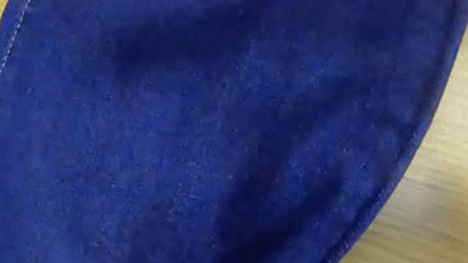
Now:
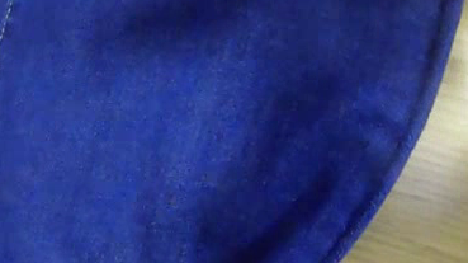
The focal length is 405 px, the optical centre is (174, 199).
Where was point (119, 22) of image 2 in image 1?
[148, 12]
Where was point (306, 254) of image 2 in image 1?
[324, 237]
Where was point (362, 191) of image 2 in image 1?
[371, 184]
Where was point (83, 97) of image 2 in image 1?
[105, 82]
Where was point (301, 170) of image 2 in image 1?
[321, 156]
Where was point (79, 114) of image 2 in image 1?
[100, 99]
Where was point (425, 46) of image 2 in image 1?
[434, 53]
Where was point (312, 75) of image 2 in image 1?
[334, 68]
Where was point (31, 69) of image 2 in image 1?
[52, 54]
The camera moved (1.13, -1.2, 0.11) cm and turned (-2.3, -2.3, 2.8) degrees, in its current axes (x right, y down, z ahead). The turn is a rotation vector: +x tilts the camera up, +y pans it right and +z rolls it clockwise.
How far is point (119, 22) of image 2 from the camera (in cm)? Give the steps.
Same point in image 1: (148, 12)
Lens distortion: too large to triangulate
Depth by eye ≈ 13.2 cm
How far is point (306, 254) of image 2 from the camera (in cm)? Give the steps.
Same point in image 1: (324, 237)
Lens distortion: too large to triangulate
Depth by eye ≈ 10.9 cm
